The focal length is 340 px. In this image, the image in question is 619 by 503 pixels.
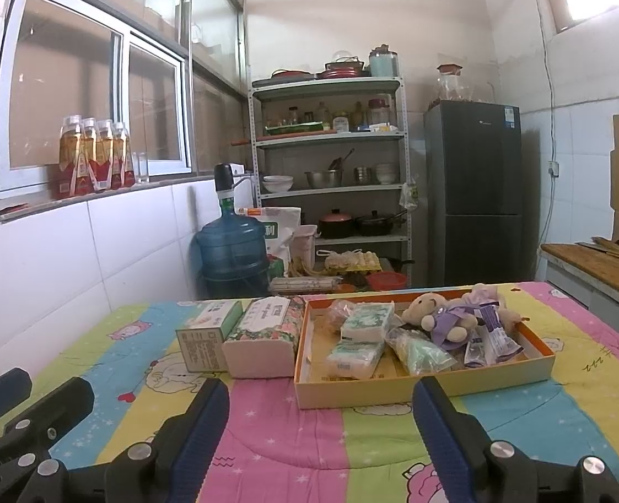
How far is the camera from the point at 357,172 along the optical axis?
92.63 inches

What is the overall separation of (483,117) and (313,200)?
1.297 metres

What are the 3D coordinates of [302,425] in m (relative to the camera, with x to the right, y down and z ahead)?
(-0.008, 0.168, 0.298)

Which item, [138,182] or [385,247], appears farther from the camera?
[385,247]

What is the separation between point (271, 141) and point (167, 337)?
1802 millimetres

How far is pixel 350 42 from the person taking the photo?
2.217 meters

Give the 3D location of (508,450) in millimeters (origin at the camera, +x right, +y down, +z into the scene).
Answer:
(52, 51, 66)

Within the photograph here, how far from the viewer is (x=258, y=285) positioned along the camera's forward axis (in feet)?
4.142

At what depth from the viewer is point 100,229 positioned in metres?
0.684

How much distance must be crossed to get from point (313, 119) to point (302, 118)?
8.1cm

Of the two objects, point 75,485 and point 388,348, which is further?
point 388,348

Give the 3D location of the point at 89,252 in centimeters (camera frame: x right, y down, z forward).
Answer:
(-49.0, -1.3, 63.9)

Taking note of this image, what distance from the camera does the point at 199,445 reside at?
0.083 m

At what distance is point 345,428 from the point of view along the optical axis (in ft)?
0.935

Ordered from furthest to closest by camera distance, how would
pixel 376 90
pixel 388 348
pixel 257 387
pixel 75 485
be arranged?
pixel 376 90, pixel 388 348, pixel 257 387, pixel 75 485

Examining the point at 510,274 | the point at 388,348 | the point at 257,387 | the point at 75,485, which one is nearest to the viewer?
the point at 75,485

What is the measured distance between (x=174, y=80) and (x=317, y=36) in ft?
4.695

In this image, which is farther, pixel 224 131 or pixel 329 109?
pixel 329 109

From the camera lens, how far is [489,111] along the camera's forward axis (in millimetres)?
1720

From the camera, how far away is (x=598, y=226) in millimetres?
1301

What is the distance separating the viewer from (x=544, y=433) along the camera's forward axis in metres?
0.224

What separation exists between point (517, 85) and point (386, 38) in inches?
40.83

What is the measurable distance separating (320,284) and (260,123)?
1528 millimetres
